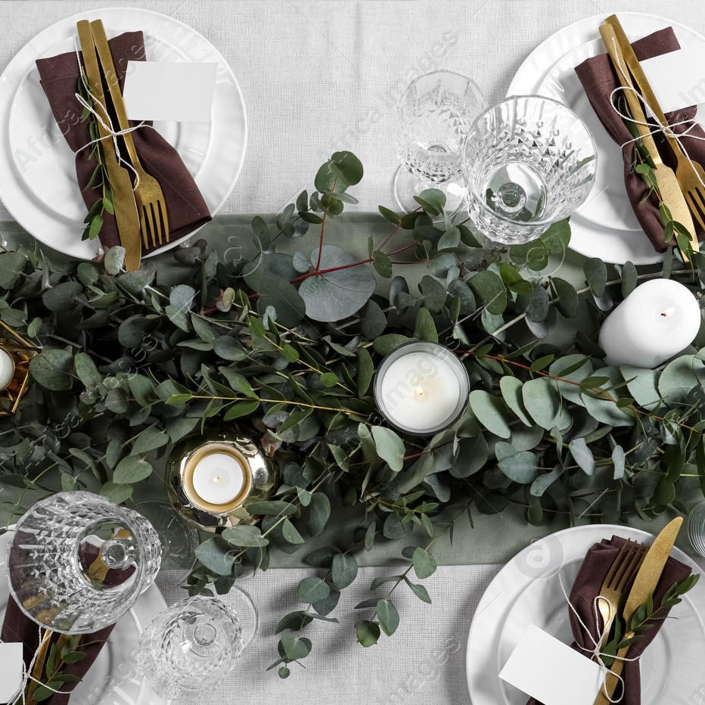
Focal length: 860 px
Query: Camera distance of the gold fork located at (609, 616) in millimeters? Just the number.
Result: 725
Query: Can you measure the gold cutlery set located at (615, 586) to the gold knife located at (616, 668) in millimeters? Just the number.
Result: 69
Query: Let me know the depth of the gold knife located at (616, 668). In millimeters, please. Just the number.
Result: 726
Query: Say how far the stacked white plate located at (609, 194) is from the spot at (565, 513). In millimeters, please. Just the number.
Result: 283
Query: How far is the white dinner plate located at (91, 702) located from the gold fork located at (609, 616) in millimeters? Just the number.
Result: 449
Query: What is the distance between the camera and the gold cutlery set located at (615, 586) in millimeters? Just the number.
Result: 731
